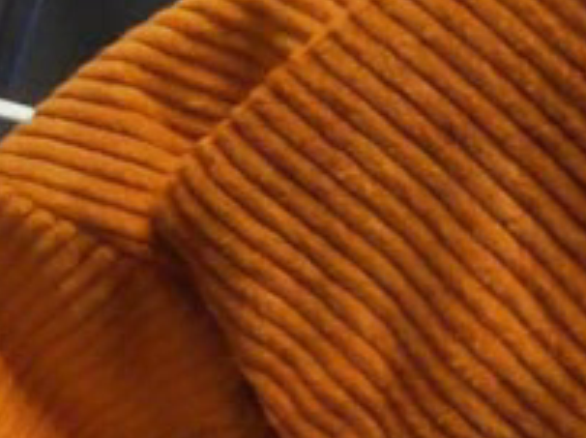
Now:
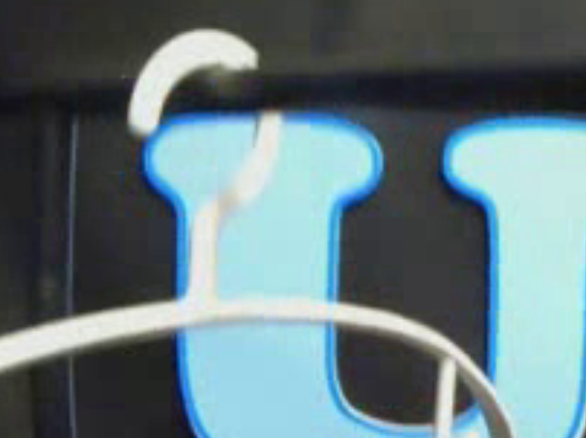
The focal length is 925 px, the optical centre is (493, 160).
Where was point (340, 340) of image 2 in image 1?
hidden
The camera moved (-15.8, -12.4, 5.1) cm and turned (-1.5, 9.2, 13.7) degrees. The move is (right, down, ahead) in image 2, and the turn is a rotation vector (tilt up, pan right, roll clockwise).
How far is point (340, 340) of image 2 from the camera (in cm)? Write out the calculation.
Same point in image 1: hidden, so can't triangulate
Depth ≈ 57.5 cm
